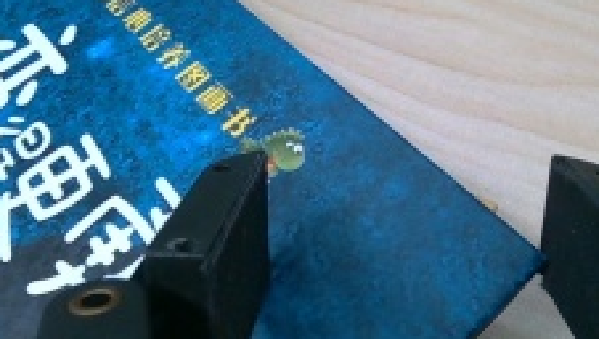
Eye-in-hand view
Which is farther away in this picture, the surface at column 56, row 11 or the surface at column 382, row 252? The surface at column 56, row 11
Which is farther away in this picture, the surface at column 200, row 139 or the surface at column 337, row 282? The surface at column 200, row 139
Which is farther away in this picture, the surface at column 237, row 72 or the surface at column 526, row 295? The surface at column 237, row 72
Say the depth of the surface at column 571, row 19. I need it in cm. 17.5 centimetres
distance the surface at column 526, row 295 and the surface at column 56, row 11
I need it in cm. 16.6 centimetres
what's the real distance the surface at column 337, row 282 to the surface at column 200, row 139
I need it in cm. 6.2 centimetres
